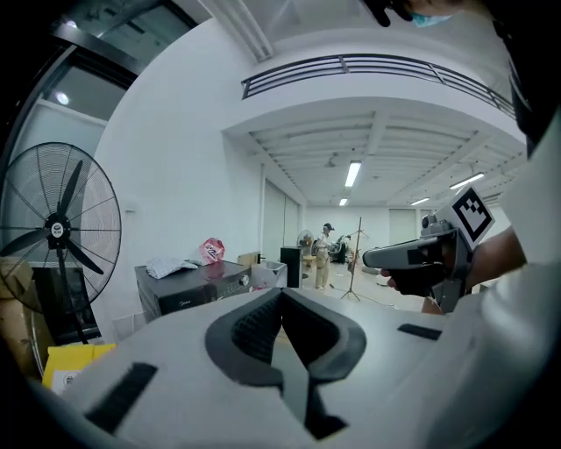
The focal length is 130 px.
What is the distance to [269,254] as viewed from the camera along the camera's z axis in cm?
316.9

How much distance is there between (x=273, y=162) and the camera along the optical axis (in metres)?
2.79

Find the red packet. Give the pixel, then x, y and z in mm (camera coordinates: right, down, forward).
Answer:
(212, 251), at (-497, 209, 900)

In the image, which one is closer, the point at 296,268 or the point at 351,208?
the point at 296,268

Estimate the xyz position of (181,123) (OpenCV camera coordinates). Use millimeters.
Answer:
(-1003, -1021, 968)

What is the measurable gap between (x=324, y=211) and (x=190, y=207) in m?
5.72

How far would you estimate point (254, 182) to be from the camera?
2363 millimetres

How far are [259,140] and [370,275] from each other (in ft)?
15.43

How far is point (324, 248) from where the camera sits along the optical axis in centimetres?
296.4

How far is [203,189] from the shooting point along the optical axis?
1.34 metres

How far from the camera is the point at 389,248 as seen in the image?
0.15 metres

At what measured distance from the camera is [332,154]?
237.1cm

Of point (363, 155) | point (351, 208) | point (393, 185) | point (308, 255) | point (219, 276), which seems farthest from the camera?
point (351, 208)

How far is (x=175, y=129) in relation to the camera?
925 millimetres

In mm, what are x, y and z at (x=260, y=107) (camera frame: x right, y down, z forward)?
(-232, -1386, 1276)

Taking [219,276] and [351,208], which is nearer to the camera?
[219,276]

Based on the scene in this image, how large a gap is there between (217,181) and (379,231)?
6.38 m

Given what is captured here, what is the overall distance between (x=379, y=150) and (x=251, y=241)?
2.88m
